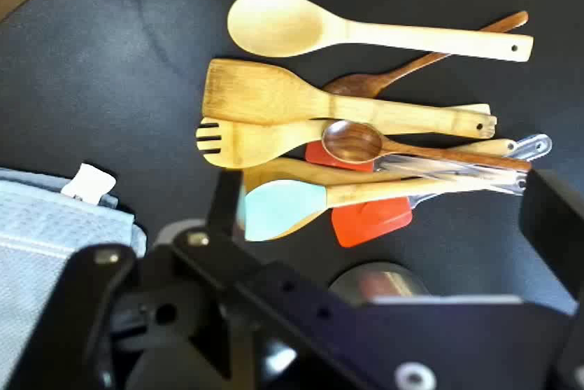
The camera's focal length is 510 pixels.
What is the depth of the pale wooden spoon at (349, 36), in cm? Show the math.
Actual span ≈ 25.0 cm
Edge pixels: (227, 16), (472, 57)
Span in the image = √((472 - 227)² + (57 - 16)²) = 248 px
Depth = focal length × actual span / span in the image = 510 × 25.0 / 248 = 51.4 cm
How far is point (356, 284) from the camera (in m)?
0.562
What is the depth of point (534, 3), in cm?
52.1
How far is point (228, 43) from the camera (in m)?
0.486
